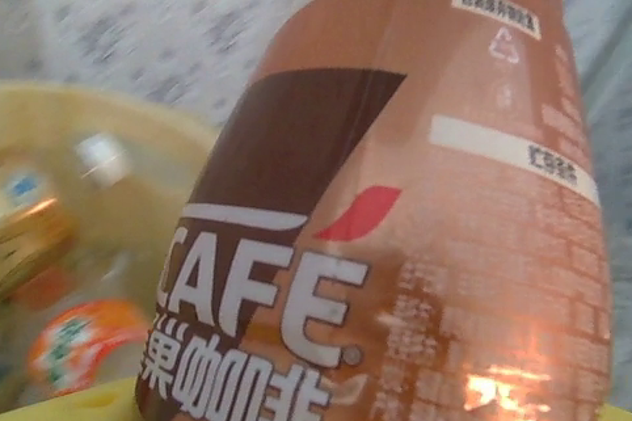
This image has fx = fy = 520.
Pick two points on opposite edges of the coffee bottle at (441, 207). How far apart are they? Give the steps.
Actual size: about 5.0 cm
Opposite edges: (185, 207), (599, 207)
Size in pixels = 599 - 185 = 414 px
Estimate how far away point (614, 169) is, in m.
0.815
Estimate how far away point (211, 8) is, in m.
0.472
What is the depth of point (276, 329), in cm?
5.2
